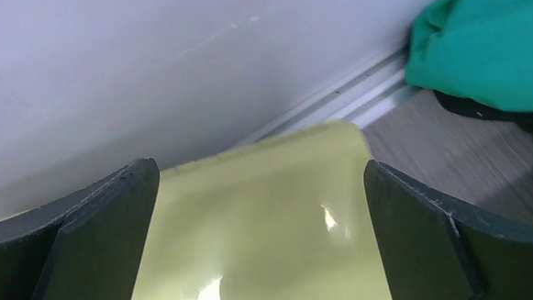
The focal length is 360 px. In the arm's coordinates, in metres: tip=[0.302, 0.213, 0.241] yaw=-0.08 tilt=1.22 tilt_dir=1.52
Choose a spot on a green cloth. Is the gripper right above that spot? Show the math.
Green cloth: at (497, 41)
Spot straight below the gripper: (265, 183)
Error right in the image ≈ 0.206 m
Error up in the image ≈ 0.150 m
Image right, in the arm's axes = (cos(yaw), sin(yaw)) = (cos(-0.08), sin(-0.08)) = (0.997, -0.080)
Image up, in the arm's axes = (-sin(yaw), cos(yaw)) = (0.080, 0.997)
Move = error right × image right + error up × image up = 0.206 × (0.997, -0.080) + 0.150 × (0.080, 0.997) = (0.217, 0.133) m
Goal = tip + move = (0.302, 0.213) + (0.217, 0.133) = (0.519, 0.346) m
Length of the move = √(0.217² + 0.133²) = 0.255 m
Lined up (within 0.02 m)? 0.255 ≥ 0.02, so no
